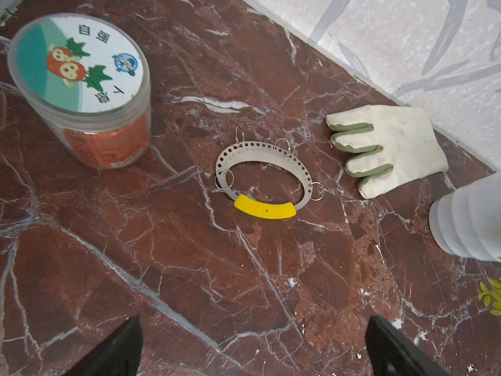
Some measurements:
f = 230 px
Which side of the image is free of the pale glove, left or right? left
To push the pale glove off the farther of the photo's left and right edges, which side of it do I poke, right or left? right
